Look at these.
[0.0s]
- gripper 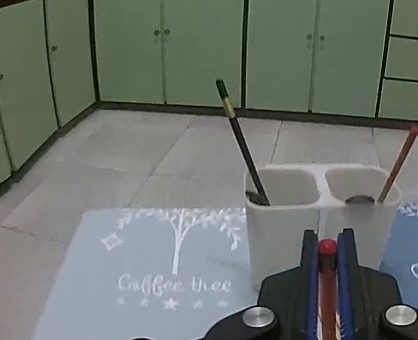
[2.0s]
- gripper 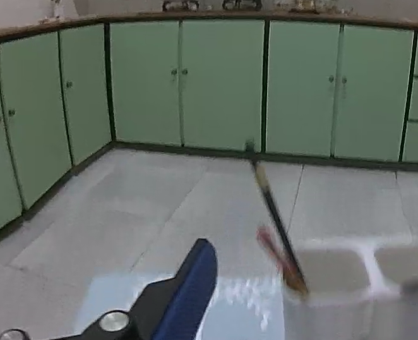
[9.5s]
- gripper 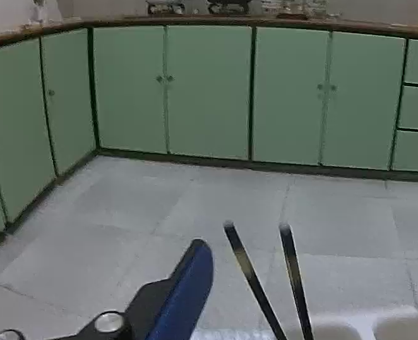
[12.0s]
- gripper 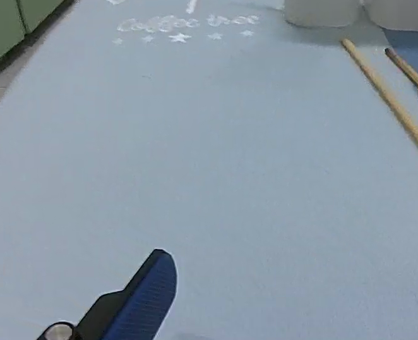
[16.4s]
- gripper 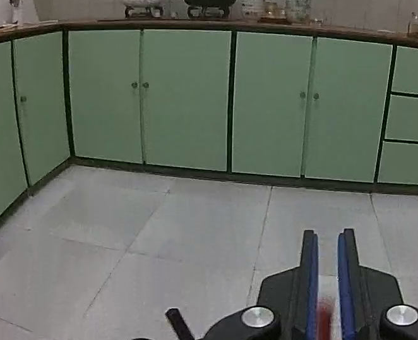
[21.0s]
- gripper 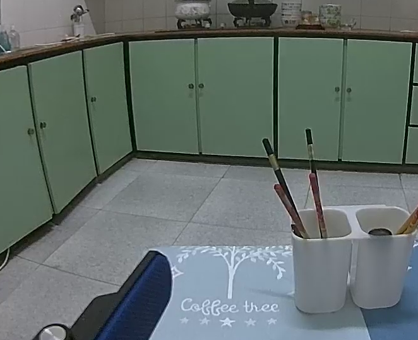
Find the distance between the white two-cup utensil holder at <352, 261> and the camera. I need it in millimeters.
436 millimetres
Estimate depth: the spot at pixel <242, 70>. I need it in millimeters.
2081 millimetres
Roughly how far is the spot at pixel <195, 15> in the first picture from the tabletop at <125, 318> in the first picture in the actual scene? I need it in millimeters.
1818 millimetres
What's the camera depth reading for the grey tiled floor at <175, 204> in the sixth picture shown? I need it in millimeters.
1901 millimetres
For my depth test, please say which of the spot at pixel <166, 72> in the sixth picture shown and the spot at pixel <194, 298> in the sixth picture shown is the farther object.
The spot at pixel <166, 72> in the sixth picture shown
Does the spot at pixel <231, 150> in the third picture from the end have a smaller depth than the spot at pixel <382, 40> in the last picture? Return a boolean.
True
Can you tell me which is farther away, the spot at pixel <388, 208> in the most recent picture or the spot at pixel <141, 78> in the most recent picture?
The spot at pixel <141, 78> in the most recent picture
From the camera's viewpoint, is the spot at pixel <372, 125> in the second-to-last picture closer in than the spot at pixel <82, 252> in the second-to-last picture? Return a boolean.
False
